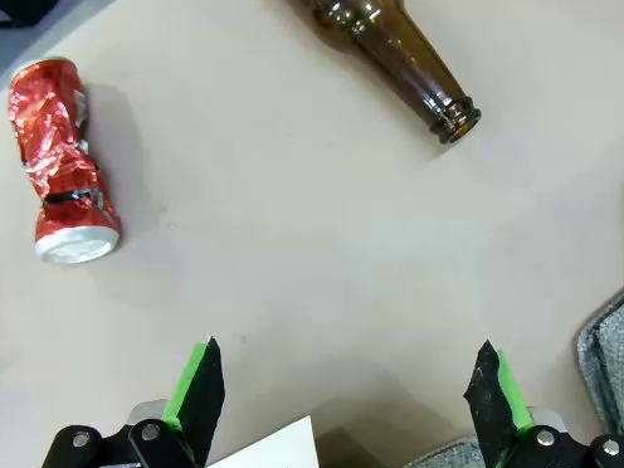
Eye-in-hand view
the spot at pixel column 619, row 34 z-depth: 22.8 centimeters
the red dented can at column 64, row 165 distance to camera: 23.9 centimeters
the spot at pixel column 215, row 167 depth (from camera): 25.8 centimeters
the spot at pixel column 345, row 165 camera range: 24.5 centimeters
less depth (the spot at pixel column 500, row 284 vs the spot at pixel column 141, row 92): the spot at pixel column 500, row 284
